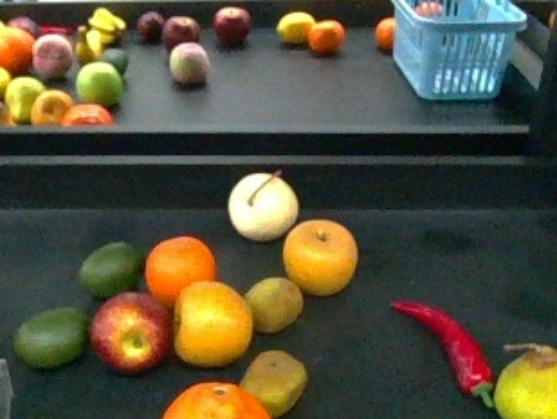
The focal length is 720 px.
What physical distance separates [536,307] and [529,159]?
10.46 inches

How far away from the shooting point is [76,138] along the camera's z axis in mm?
1070

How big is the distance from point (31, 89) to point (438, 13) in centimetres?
89.1

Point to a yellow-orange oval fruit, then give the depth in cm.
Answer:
(215,322), 70.9 cm

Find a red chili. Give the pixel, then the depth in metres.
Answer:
[460,347], 0.741 metres

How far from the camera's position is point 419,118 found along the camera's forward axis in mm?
1334

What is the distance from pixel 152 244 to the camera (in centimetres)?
92.7

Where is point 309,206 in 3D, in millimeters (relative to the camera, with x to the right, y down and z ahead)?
(42, -3, 1024)

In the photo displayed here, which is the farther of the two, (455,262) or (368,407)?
(455,262)

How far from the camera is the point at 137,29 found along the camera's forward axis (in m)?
1.764

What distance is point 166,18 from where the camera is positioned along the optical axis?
1791 mm

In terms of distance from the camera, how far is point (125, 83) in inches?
57.37

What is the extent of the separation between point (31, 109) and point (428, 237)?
2.323 ft

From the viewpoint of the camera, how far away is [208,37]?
1.738 m

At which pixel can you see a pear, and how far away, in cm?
[539,392], 65.0 cm

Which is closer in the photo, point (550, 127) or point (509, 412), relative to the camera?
point (509, 412)

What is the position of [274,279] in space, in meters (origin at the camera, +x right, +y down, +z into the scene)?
(-0.005, 0.078, 0.804)

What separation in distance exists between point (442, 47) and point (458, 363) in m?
0.791

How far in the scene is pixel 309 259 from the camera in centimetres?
82.6
